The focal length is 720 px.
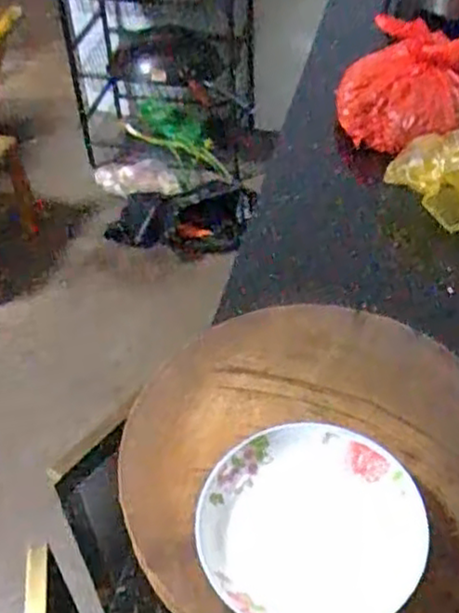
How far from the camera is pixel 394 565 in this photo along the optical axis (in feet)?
1.734

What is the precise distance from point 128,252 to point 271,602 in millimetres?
1567

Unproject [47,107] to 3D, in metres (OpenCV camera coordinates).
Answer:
(-0.565, -0.621, 2.258)

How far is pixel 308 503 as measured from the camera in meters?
0.585

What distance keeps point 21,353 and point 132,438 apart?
1.243m

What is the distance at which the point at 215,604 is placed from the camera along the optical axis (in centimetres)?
56.6

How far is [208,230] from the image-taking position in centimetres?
202.9

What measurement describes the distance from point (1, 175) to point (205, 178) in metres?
0.595

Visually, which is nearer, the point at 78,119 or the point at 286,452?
the point at 286,452

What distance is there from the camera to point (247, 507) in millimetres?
592

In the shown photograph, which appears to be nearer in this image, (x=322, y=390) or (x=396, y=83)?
(x=322, y=390)

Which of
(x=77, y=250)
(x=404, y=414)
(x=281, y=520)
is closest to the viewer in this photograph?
(x=281, y=520)

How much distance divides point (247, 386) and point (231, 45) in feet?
5.788

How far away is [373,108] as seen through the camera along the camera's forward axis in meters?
1.004

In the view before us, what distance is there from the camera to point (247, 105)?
2116 mm

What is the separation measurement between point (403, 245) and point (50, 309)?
118.7 cm

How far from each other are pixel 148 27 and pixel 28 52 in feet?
1.452

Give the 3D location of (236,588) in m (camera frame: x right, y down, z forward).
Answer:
(0.006, 0.211, 0.543)

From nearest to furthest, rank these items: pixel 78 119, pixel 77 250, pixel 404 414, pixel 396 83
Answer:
pixel 404 414 → pixel 396 83 → pixel 77 250 → pixel 78 119

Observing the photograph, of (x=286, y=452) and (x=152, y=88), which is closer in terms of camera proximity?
(x=286, y=452)

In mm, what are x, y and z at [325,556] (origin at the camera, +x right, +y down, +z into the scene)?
(74, 192, 550)

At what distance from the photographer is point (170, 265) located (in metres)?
2.038

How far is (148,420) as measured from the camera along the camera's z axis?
0.720m
